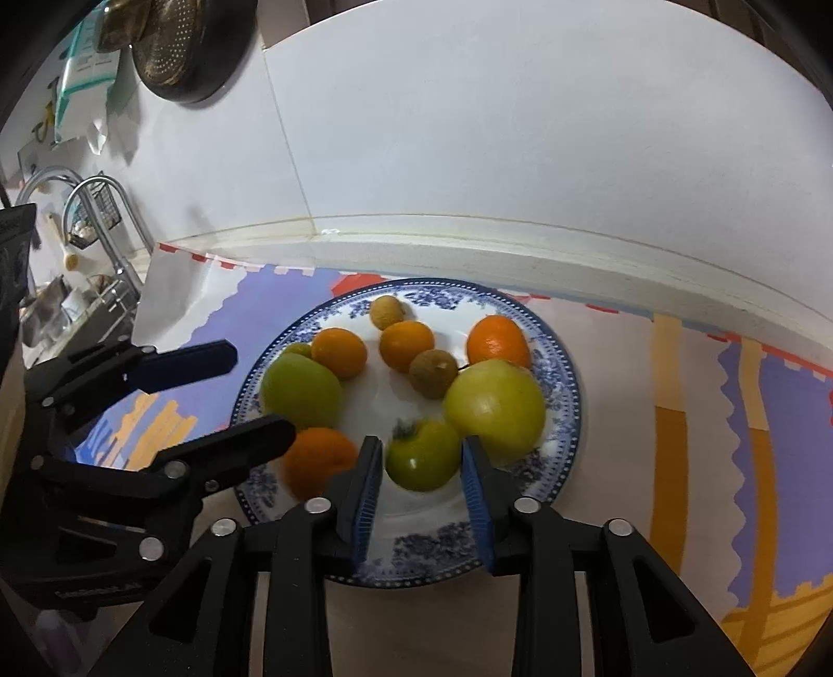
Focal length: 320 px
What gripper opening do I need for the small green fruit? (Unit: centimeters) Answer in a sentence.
The small green fruit is approximately 2.6cm in width.
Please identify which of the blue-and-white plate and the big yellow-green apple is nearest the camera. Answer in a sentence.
In the depth comparison of the blue-and-white plate and the big yellow-green apple, the closer one is the big yellow-green apple.
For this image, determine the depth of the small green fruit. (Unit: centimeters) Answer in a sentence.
The distance from the camera to the small green fruit is 10.3cm.
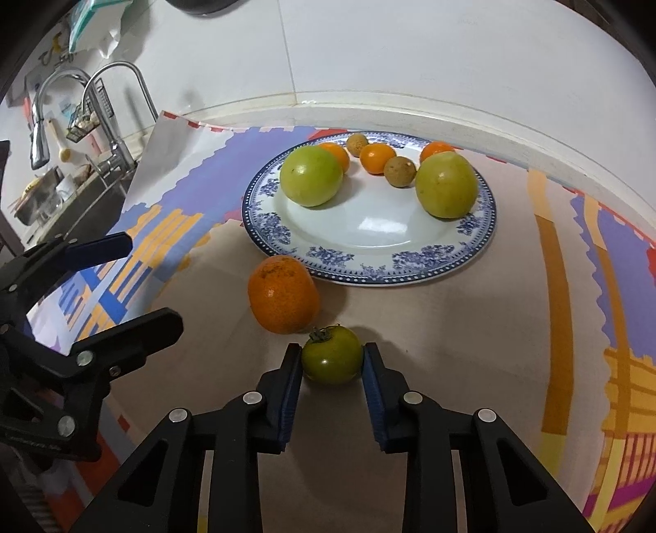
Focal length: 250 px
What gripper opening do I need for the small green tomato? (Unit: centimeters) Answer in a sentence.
The small green tomato is approximately 2.7cm in width.
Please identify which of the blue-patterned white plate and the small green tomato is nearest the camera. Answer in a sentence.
In the depth comparison of the blue-patterned white plate and the small green tomato, the closer one is the small green tomato.
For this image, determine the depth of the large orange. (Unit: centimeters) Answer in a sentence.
The distance from the camera to the large orange is 11.5cm.
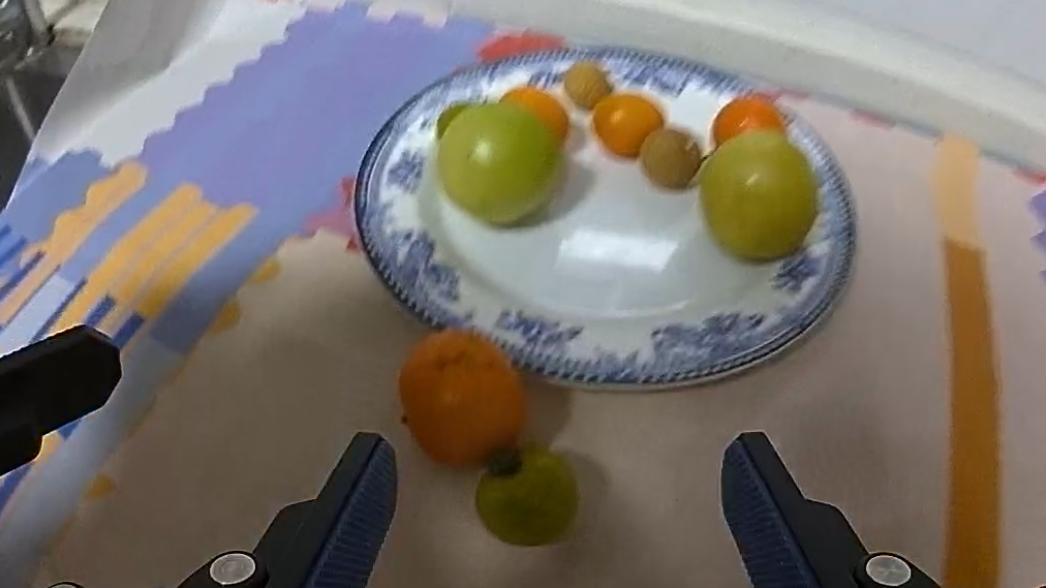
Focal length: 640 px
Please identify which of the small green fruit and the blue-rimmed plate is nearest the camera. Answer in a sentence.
In the depth comparison of the small green fruit and the blue-rimmed plate, the closer one is the small green fruit.
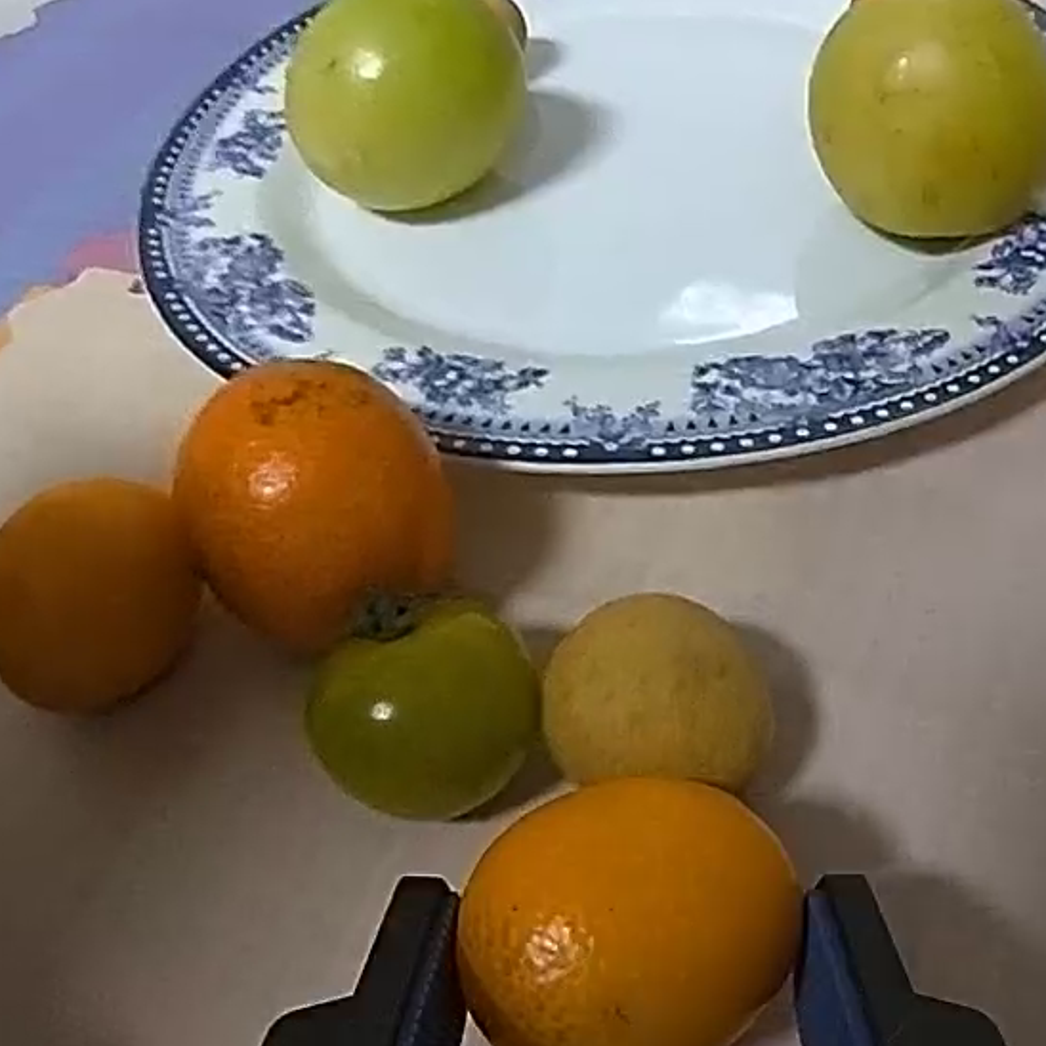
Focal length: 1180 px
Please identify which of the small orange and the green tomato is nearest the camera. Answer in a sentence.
In the depth comparison of the small orange and the green tomato, the closer one is the small orange.
